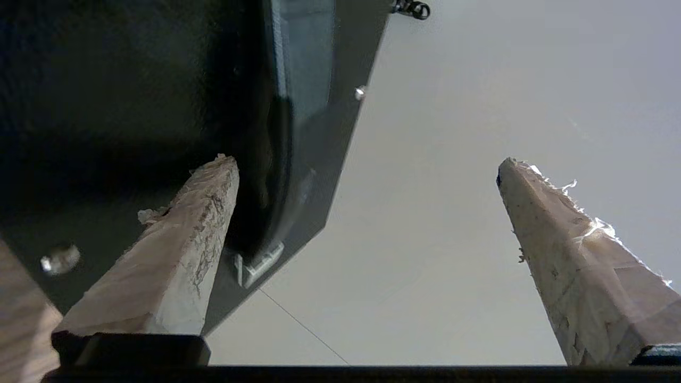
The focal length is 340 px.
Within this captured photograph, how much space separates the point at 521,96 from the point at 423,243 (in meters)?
0.18

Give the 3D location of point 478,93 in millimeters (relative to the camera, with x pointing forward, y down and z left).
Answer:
(346, -100, -139)

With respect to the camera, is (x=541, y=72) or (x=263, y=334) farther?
(x=263, y=334)

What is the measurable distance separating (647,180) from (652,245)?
59 mm

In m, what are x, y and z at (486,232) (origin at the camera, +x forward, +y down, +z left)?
(0.364, 0.043, -0.153)

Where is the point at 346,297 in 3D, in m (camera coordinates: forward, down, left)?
(0.422, 0.130, -0.005)

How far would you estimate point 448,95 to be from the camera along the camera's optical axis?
0.36 metres

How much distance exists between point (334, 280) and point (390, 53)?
276 millimetres

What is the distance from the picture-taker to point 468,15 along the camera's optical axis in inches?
13.59

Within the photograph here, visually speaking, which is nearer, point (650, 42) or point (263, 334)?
point (650, 42)

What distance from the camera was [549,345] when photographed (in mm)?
356

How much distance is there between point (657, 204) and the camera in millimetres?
305

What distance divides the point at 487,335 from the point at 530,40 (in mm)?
305

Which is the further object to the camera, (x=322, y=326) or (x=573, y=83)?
(x=322, y=326)

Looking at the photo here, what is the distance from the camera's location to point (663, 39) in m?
0.28

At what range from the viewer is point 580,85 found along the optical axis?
1.019 ft

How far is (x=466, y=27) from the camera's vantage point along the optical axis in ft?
1.14

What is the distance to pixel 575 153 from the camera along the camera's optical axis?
324mm

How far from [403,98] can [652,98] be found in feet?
0.73

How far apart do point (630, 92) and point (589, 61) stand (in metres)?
0.04

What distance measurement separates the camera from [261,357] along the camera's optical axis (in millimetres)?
468
